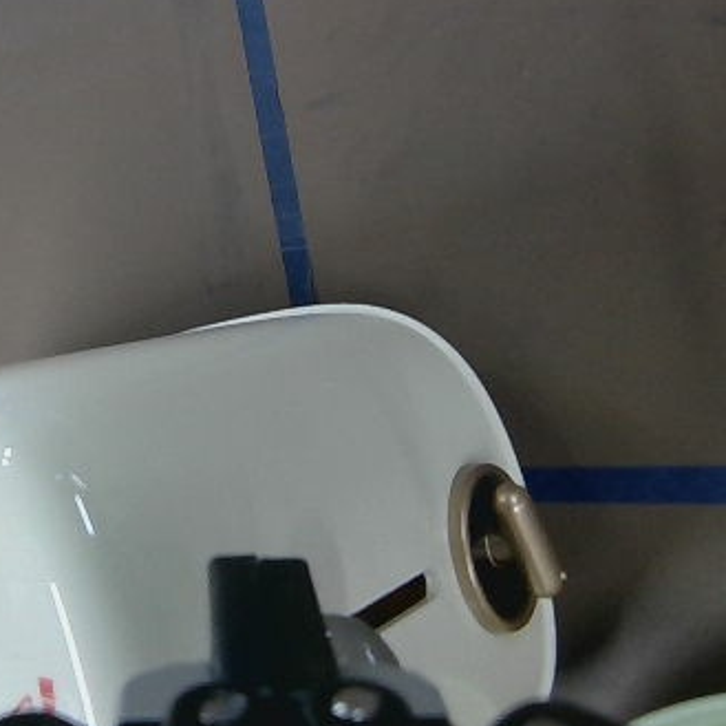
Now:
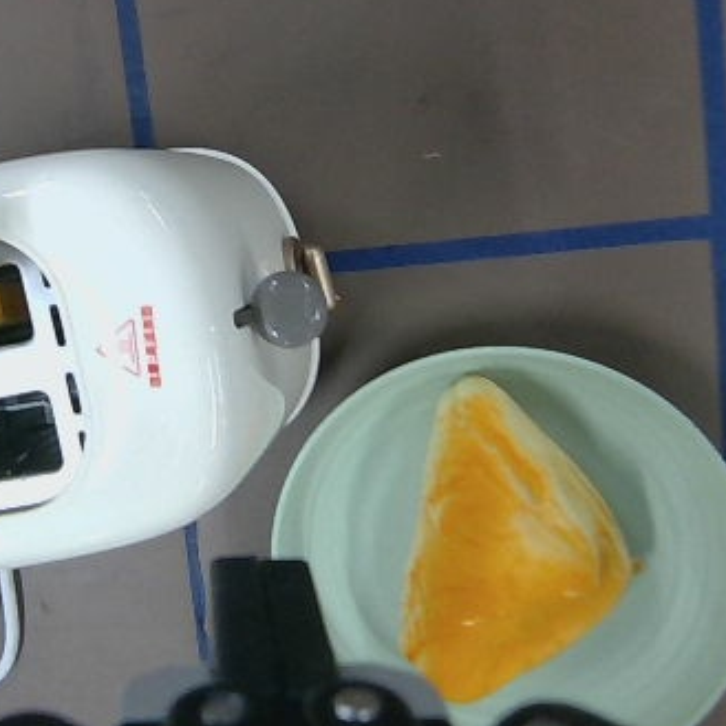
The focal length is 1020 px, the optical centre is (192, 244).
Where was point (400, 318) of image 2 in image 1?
[712, 593]
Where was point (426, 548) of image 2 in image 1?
out of view
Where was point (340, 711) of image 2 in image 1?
on the gripper
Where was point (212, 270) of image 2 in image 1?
[169, 621]
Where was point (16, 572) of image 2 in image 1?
out of view
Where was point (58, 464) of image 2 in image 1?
out of view
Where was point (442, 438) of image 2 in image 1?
out of view
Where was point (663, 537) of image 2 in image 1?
out of view
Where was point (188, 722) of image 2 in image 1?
on the gripper
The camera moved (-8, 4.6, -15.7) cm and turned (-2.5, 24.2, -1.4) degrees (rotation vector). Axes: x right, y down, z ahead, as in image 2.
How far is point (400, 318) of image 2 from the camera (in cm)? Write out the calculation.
In image 1: (712, 593)
Lens distortion: small
Without the rotation = (712, 593) rotated by (2.5, -24.2, 1.4) degrees = (232, 516)
Shift in y = 516 − 318 = 198 px
Pixels from centre = 516 − 244 = 272 px
Depth = (focal length × move down − pixels from centre × move ahead) ÷ shift = (1020 × 4.6 − 272 × (-15.7)) ÷ 198 = (4692 − (-4270.4)) ÷ 198 = 8962.4 ÷ 198 = 45.3 cm
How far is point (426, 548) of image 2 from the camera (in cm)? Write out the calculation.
In image 1: out of view, so can't triangulate
Estimated depth ≈ 42.4 cm
